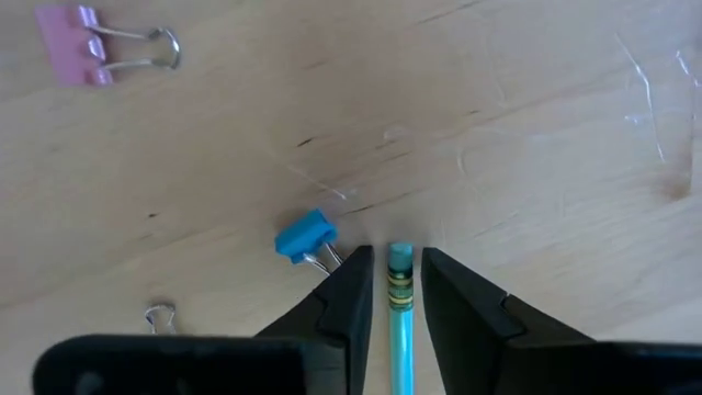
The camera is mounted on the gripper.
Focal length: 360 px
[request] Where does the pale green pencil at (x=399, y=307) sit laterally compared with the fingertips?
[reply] Right 3 mm.
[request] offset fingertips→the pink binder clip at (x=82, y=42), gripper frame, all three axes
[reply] Left 64 mm, up 61 mm and back 20 mm.
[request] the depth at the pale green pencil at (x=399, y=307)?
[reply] 103 mm.
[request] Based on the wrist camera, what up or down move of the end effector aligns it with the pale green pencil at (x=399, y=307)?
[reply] Down 9 mm.
